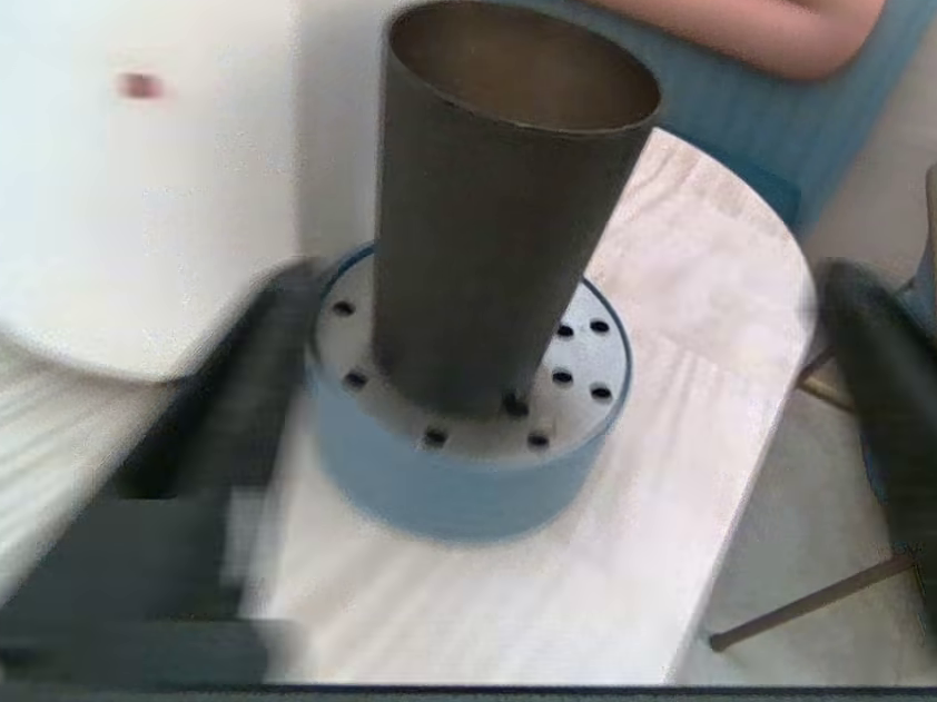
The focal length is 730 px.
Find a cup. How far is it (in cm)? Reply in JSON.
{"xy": [499, 211], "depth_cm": 19.0}
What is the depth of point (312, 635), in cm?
24.2
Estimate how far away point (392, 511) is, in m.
0.273
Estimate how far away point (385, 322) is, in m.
0.246
